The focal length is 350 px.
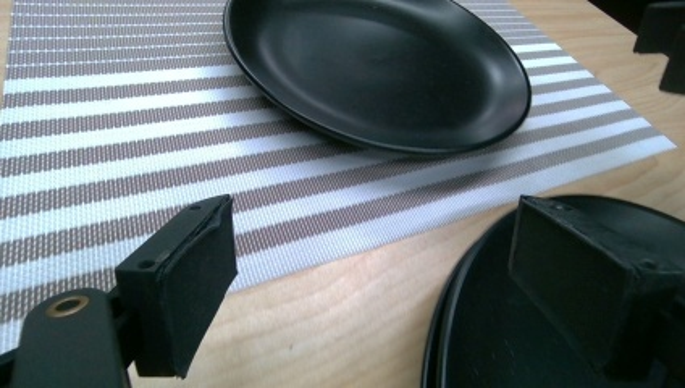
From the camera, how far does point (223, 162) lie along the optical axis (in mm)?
183

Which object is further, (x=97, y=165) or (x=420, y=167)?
(x=420, y=167)

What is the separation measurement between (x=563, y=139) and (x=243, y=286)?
0.826 feet

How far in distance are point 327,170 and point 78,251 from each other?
0.12 meters

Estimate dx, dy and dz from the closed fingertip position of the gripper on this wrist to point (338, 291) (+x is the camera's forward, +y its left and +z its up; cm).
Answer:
(4.3, 1.1, -3.6)

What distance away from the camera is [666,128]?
1.011ft

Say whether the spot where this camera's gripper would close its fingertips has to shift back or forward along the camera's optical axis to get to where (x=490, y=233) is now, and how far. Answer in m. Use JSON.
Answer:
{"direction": "forward", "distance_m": 0.029}

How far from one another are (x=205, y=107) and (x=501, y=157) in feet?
0.63

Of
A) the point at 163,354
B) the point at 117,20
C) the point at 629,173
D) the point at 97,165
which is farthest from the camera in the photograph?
the point at 629,173

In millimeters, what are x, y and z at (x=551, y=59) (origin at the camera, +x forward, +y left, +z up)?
(339, -205, 132)

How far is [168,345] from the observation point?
6.3 centimetres

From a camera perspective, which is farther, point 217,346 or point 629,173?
point 629,173

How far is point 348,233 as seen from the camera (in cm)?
17.4

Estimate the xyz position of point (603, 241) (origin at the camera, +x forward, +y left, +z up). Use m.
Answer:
(0.065, -0.049, -0.009)

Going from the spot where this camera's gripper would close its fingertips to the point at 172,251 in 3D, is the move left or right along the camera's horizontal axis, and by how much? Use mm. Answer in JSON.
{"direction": "left", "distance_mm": 41}

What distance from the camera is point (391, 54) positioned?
0.27 meters

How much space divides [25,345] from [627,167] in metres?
0.34

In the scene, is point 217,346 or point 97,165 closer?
point 217,346

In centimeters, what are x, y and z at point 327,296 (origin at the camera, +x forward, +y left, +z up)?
(15.4, 0.6, -4.5)

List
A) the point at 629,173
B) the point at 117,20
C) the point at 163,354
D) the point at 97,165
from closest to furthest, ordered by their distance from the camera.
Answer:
1. the point at 163,354
2. the point at 97,165
3. the point at 117,20
4. the point at 629,173

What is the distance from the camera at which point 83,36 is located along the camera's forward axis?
21.6cm

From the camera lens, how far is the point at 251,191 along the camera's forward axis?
17.6 centimetres

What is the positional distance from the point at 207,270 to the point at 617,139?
0.33m

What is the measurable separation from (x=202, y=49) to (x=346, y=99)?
0.10 metres

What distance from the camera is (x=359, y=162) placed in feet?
0.67

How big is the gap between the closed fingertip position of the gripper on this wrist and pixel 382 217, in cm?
7.2

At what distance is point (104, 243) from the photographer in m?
0.15
